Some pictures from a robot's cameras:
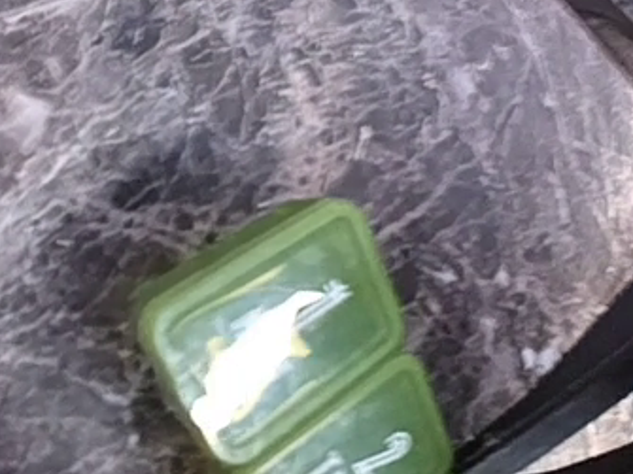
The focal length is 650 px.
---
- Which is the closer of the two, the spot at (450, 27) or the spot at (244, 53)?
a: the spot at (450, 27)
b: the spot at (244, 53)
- b
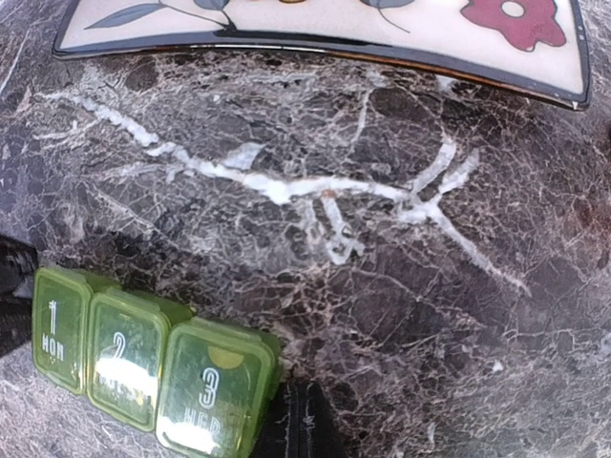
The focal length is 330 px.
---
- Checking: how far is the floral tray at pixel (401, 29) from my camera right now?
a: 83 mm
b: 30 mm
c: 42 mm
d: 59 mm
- a
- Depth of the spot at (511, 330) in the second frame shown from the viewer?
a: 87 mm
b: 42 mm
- a
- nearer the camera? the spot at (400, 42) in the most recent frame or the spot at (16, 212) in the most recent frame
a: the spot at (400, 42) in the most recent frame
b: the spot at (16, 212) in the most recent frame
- a
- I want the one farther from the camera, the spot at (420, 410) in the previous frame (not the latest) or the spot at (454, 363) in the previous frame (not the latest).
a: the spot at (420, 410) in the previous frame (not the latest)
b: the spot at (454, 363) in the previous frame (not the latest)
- b
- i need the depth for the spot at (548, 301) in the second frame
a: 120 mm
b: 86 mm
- b
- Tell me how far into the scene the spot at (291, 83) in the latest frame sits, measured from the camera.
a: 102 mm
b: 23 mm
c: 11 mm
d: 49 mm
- a
